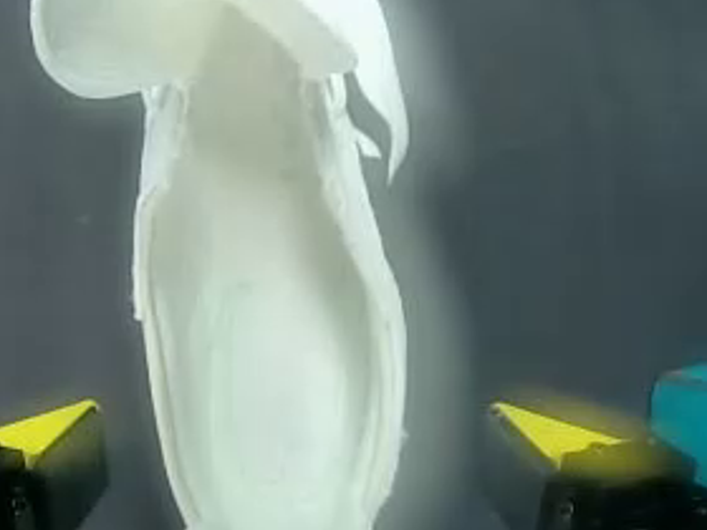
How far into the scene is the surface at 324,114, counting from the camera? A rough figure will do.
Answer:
15 cm.
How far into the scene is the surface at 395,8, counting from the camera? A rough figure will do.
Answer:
25 cm.
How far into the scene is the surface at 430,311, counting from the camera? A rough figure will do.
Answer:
25 cm.
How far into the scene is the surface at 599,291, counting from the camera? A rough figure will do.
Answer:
26 cm.
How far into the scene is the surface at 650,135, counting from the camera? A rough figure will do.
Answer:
27 cm.
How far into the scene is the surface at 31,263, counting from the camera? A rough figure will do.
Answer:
23 cm.
